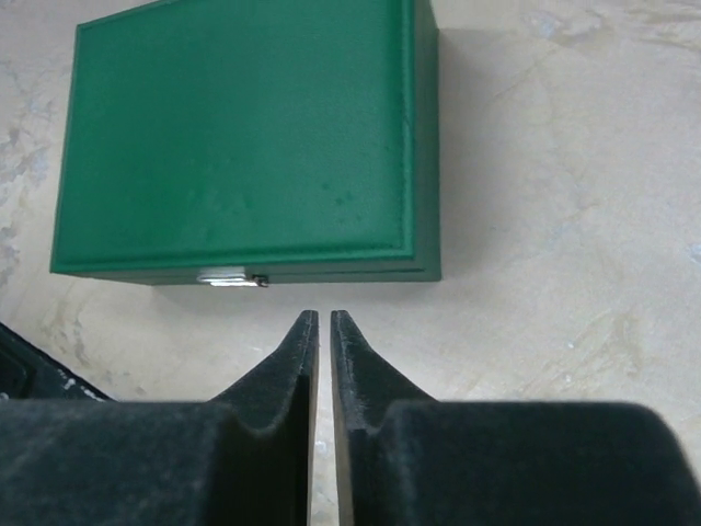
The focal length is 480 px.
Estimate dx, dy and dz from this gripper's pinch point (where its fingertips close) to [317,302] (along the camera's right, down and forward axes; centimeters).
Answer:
(-1.5, 1.0, 17.6)

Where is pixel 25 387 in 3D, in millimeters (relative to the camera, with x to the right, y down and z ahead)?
(-278, 106, 389)

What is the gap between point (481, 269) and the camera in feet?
0.964

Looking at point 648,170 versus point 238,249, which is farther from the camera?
point 648,170

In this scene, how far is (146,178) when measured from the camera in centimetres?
27.2

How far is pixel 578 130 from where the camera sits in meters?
0.287

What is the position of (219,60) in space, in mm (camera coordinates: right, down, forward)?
(-75, -115, 268)

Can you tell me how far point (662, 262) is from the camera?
265 millimetres

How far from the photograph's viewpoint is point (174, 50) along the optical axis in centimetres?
28.0

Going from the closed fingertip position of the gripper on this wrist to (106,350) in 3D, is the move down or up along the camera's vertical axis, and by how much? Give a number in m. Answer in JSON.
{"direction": "down", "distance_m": 0.054}

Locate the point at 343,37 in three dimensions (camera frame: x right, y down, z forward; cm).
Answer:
(-0.4, -11.5, 24.4)

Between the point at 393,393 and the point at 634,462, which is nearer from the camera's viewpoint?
the point at 634,462

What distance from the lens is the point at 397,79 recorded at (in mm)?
231

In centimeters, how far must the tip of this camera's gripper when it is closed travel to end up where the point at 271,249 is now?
9.8

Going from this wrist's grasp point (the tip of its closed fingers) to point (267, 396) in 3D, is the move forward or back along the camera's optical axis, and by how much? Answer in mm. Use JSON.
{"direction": "back", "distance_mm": 70}

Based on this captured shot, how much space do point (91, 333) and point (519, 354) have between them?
1.088ft

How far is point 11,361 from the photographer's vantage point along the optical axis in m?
0.394

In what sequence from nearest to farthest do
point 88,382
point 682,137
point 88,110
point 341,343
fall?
point 341,343, point 682,137, point 88,110, point 88,382

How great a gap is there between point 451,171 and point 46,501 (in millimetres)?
300

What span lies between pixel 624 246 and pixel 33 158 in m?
0.490

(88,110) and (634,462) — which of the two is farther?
(88,110)

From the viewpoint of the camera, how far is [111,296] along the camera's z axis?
38.3 cm

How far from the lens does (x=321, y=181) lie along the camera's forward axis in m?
0.236

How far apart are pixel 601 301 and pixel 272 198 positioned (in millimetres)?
191

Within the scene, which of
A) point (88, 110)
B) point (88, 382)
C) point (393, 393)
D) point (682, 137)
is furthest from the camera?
point (88, 382)

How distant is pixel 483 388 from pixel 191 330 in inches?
8.37

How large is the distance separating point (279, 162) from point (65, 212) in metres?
0.152
